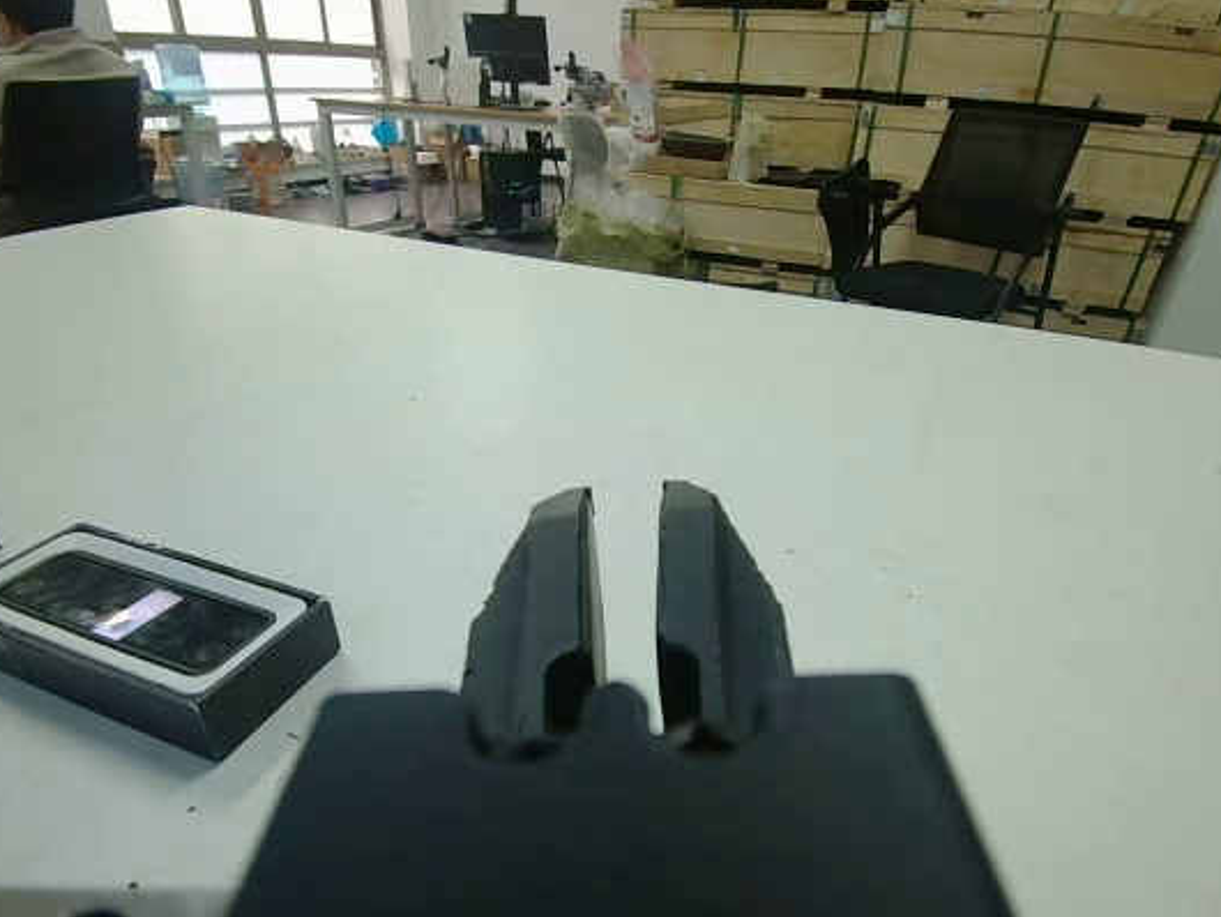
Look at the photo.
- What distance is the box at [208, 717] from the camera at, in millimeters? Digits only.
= 176
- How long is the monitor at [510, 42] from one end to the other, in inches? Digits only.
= 14.6
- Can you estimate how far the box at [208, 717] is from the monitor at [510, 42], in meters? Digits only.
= 3.811
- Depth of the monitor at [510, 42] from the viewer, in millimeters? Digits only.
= 3164
